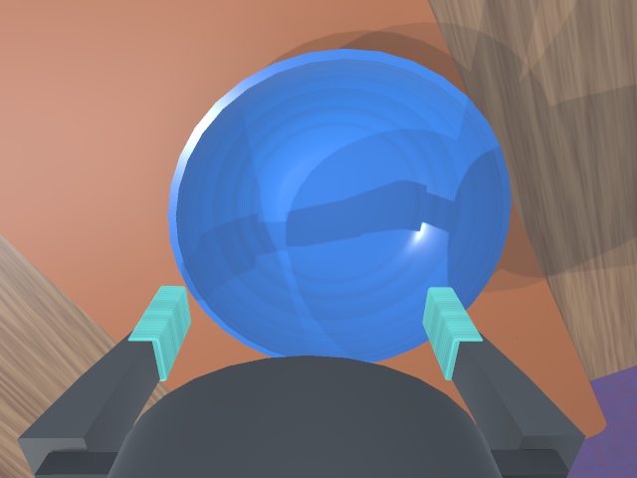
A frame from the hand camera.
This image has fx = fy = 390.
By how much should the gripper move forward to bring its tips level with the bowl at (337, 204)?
around 51 mm
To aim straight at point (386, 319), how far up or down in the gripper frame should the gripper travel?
32 mm down
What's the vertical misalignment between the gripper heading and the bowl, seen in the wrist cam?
21 mm up
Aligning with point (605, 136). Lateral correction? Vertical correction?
140 mm right, 51 mm up
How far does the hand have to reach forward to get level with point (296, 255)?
around 50 mm
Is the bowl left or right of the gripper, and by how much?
14 mm right
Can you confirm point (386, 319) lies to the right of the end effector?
yes
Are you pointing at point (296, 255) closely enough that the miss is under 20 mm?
yes
